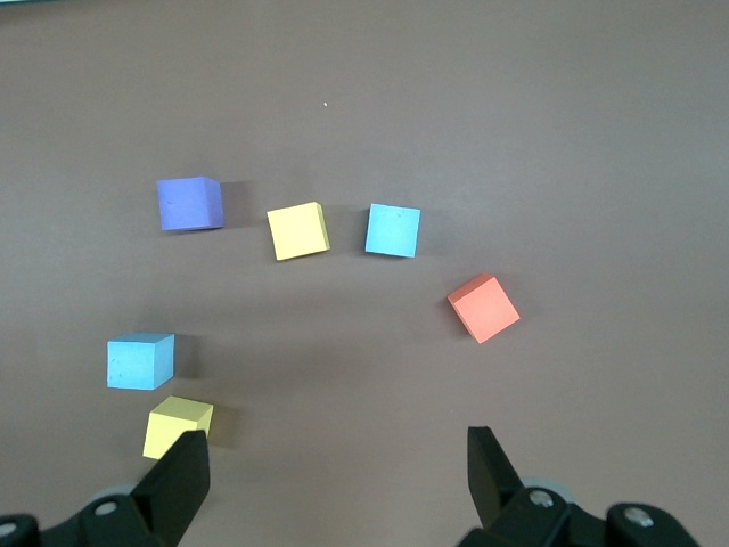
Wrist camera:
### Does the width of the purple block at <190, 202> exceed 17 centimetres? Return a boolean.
False

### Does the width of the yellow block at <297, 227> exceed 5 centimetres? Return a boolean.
True

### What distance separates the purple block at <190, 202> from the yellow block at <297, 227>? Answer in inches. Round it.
5 inches.

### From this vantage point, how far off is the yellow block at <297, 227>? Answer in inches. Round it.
21 inches.

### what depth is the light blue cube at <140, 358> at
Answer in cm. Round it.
55 centimetres.

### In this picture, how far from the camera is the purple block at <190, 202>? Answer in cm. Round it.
53 centimetres.

